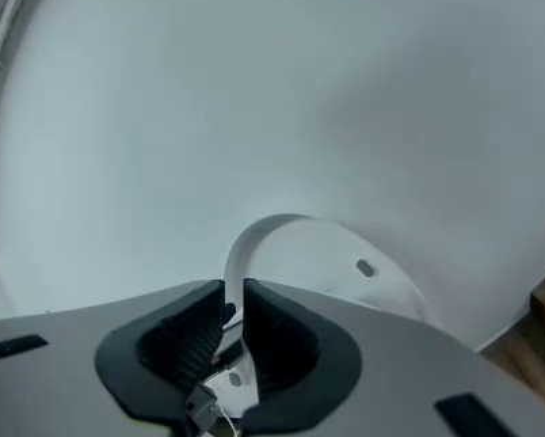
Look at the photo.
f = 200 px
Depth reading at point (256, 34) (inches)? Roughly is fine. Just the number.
13
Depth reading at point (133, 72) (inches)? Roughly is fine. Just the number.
15
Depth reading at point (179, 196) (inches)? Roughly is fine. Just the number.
19
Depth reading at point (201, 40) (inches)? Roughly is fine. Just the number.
13
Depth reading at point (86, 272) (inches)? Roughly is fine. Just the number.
26
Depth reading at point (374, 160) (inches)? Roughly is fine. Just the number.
16
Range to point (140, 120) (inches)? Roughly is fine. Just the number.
17
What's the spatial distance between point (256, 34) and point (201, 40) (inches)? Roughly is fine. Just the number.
5
